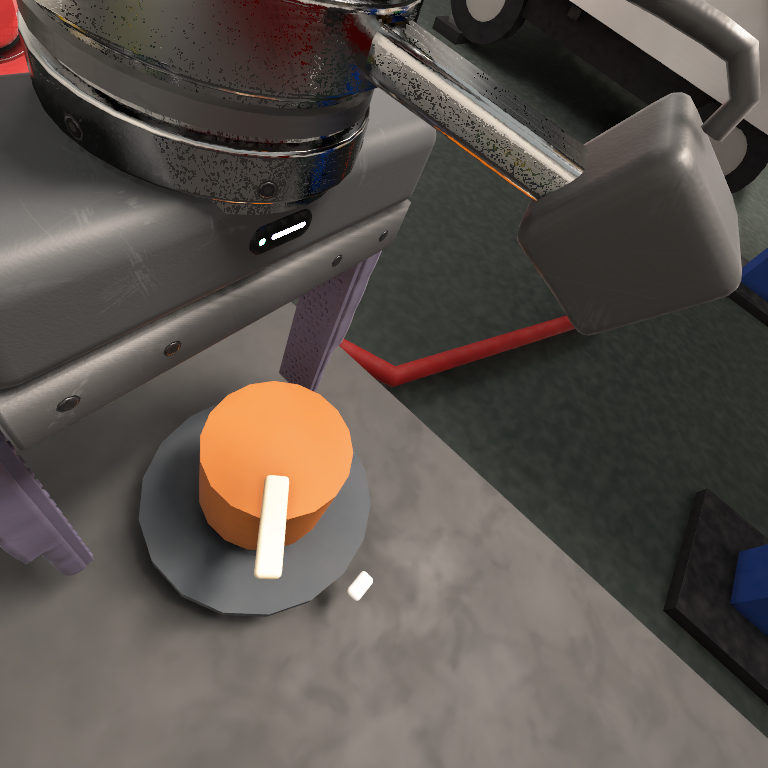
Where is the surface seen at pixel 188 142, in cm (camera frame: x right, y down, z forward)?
(-3.1, -3.9, 7.3)

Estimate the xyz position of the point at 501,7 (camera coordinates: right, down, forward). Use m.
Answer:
(0.844, -2.704, 3.266)

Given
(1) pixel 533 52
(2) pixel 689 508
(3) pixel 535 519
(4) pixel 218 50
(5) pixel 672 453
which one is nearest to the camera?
(4) pixel 218 50

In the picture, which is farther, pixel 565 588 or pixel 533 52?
pixel 533 52

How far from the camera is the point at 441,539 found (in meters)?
0.294

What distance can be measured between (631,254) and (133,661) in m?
0.257

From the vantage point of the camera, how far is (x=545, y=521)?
4.648 ft

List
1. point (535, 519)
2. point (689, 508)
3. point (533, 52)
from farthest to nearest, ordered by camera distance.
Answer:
point (533, 52), point (689, 508), point (535, 519)

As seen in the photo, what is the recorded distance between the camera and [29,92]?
0.083 m

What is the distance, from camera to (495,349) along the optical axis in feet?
5.420

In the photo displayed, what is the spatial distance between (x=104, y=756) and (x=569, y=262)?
25.9 cm

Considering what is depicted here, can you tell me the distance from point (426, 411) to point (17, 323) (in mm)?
1444

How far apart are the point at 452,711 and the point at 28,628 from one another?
0.211 meters

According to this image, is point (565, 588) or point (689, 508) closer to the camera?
point (565, 588)

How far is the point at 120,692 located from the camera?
0.204 metres

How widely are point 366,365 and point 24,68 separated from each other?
40.15 inches

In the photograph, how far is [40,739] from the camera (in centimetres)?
18.8

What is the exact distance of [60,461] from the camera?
0.246m

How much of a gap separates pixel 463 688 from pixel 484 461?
4.095 ft

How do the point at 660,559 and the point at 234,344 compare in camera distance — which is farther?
the point at 660,559

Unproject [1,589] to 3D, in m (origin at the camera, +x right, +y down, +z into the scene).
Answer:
(-0.176, 0.095, 0.209)

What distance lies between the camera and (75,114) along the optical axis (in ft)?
0.242

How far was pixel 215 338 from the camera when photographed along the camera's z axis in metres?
0.120
